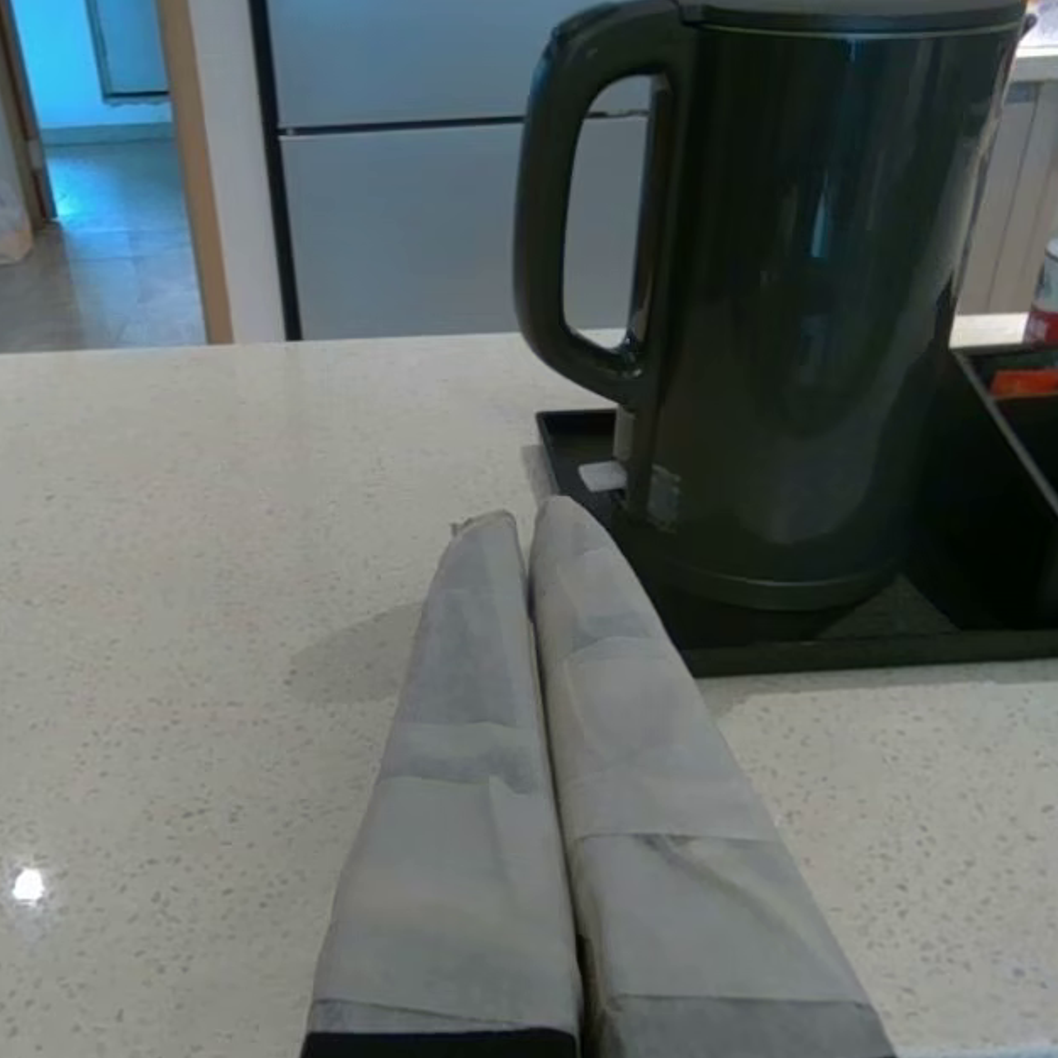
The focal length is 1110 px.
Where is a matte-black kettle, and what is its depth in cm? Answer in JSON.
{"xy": [823, 110], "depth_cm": 39.3}
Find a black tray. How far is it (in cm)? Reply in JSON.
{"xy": [921, 623], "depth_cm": 50.0}
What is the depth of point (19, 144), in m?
4.614
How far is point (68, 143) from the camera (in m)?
5.578
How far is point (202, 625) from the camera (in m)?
0.516
